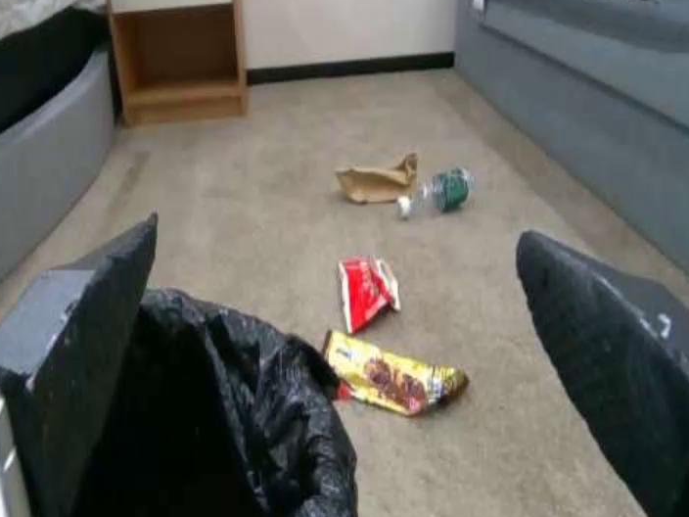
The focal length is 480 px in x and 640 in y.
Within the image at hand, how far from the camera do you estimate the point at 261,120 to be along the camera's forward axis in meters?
1.526

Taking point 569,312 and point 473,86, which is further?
point 473,86

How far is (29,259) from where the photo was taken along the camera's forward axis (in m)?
0.914

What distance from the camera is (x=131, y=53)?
1.554 m

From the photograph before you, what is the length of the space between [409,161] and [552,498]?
646mm

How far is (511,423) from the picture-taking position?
644 mm

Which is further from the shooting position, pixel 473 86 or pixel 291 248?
pixel 473 86

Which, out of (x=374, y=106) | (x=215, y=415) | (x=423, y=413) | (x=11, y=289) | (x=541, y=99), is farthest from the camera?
(x=374, y=106)

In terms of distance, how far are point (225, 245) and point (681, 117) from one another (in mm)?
824

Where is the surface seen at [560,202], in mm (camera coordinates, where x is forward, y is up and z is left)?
(1090, 93, -470)

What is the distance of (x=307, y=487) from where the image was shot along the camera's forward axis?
23.1 cm

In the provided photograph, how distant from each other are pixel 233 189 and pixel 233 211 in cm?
9.4

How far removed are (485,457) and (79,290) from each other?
0.585 meters

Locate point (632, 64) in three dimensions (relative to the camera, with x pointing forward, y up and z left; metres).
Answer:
(0.933, 0.273, -0.536)

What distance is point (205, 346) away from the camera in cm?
30.3

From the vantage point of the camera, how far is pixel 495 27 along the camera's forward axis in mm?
1472

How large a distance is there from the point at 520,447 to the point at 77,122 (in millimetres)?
1081

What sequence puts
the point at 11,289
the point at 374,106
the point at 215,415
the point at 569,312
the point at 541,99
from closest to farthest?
1. the point at 569,312
2. the point at 215,415
3. the point at 11,289
4. the point at 541,99
5. the point at 374,106

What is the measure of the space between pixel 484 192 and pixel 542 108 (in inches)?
11.55

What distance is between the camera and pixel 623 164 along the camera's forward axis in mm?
998

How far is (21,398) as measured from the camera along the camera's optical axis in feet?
0.253

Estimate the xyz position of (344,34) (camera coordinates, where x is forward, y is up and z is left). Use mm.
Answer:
(1843, 651, 4)

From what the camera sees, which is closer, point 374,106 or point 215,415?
point 215,415
